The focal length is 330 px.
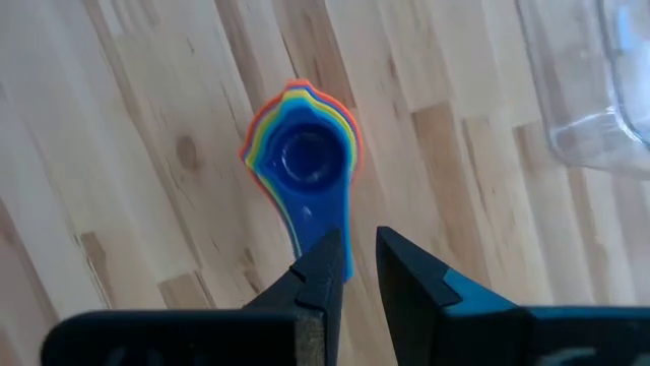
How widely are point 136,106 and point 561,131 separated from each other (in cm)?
38.8

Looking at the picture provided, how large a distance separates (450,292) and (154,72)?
294mm

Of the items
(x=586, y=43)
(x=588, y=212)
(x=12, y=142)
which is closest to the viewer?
(x=12, y=142)

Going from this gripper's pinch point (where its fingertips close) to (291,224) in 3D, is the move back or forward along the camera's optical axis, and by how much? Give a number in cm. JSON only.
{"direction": "forward", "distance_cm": 12.1}

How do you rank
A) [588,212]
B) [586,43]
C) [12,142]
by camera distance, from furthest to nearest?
[588,212] > [586,43] > [12,142]

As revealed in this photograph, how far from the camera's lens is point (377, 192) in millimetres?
304

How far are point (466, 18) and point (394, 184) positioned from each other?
162mm

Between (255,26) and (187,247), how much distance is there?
20.1 cm

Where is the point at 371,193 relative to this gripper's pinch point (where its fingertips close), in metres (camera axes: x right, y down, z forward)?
(0.027, -0.010, 0.195)

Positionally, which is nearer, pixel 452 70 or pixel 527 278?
pixel 452 70

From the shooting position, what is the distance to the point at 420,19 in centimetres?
29.0

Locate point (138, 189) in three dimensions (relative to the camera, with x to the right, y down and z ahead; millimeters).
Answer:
(-167, 5, 283)

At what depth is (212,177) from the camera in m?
0.288

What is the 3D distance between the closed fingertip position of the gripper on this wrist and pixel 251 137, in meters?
0.146

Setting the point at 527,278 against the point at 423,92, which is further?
the point at 527,278

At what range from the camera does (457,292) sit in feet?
0.209

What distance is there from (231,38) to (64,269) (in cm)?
24.8

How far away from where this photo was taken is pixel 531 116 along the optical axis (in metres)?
0.310

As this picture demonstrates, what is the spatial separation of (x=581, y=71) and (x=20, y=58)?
19.31 inches

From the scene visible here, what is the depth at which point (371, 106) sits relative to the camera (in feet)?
0.966

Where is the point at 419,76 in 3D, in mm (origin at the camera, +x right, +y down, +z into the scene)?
(80, -97, 296)

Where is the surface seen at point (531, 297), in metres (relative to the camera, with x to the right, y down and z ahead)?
(0.205, 0.115, 0.332)

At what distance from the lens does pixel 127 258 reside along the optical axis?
289 mm

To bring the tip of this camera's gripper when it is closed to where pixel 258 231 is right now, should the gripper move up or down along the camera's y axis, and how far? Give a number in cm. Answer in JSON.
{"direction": "down", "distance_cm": 2.4}

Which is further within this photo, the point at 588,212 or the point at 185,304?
the point at 588,212

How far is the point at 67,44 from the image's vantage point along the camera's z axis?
0.265 meters

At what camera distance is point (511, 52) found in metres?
0.301
